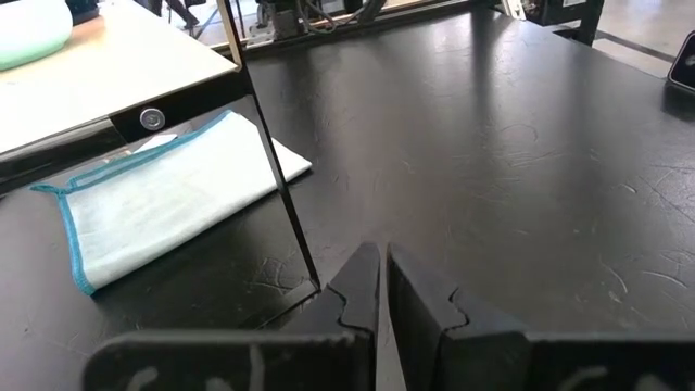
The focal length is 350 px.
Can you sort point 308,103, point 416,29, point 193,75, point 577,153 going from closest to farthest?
point 193,75
point 577,153
point 308,103
point 416,29

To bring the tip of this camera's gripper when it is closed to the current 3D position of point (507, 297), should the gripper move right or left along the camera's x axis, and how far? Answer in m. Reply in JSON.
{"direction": "right", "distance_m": 0.078}

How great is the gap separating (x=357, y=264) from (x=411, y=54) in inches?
18.74

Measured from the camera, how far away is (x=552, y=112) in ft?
1.08

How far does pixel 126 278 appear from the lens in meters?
0.26

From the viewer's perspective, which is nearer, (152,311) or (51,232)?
(152,311)

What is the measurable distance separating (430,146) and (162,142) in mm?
305

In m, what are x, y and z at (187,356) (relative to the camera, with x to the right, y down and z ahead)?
(-0.016, 0.016, 0.035)

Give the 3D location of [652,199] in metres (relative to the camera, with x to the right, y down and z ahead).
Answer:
(0.200, 0.000, 0.231)

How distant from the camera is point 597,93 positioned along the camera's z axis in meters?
0.34

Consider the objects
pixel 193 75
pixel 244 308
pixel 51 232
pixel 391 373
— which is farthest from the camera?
pixel 51 232

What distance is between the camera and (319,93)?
0.45 m

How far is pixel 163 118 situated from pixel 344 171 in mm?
204

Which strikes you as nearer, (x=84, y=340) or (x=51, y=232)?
(x=84, y=340)

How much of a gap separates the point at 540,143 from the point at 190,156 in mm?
339

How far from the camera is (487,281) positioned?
20.5 cm

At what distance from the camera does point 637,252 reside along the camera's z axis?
20.2 centimetres

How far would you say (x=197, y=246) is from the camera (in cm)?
27.0

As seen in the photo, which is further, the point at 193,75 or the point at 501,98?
the point at 501,98

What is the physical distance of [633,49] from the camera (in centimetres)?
197.5

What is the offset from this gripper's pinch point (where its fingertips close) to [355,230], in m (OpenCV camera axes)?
(-0.006, 0.004, 0.145)

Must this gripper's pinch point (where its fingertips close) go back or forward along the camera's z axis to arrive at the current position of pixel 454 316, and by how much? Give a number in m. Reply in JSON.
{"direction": "back", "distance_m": 0.048}

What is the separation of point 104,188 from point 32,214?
0.07 meters

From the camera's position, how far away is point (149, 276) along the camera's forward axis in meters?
0.25

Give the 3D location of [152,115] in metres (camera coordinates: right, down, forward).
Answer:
(-0.066, -0.028, 0.116)

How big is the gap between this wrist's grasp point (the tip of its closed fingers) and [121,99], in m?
0.10

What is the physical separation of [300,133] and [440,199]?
18.2cm
